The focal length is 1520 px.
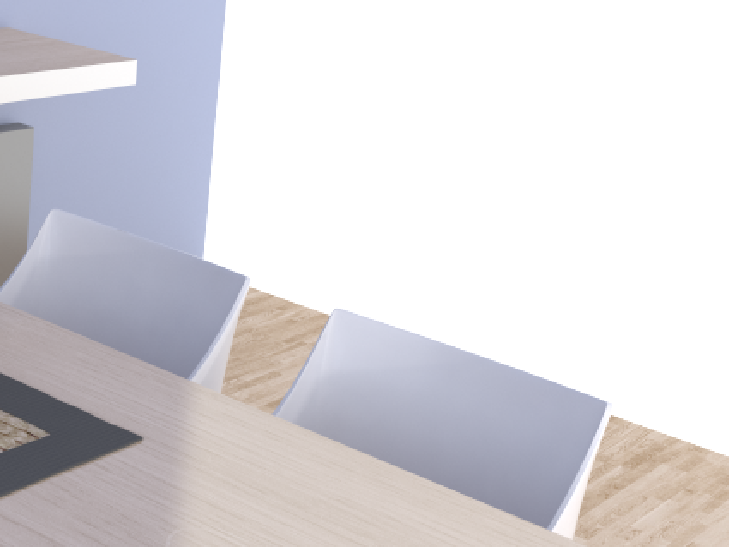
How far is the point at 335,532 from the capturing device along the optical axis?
1722 mm

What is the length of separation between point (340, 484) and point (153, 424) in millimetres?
262

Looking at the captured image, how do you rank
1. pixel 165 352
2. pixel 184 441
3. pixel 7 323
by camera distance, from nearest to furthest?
pixel 184 441 → pixel 7 323 → pixel 165 352

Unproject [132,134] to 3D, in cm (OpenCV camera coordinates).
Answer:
(-67, -40, 437)

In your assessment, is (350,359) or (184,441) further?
(350,359)

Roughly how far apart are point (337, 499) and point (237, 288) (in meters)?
0.59

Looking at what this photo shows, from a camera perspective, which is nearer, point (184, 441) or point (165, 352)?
point (184, 441)

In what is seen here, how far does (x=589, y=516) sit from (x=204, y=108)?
1811 mm

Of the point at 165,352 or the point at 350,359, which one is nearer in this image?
the point at 350,359

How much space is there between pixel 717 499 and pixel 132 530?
229 cm

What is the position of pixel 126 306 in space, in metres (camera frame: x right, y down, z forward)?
(-0.39, 0.05, 2.50)

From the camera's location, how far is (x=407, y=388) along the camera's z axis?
2206mm

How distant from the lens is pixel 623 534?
3438 millimetres

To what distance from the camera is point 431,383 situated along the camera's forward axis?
2.19 meters

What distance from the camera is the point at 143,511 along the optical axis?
5.59 feet

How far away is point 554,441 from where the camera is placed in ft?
6.78

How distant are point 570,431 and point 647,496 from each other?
167 cm

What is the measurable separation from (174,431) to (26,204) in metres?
2.19

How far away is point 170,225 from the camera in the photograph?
15.2ft

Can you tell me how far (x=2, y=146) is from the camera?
3.84 m

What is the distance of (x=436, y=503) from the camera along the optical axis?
1.83 m

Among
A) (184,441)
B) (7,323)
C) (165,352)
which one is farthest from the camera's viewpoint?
(165,352)

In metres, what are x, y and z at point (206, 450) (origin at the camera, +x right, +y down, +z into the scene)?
(-0.20, 0.22, 1.88)
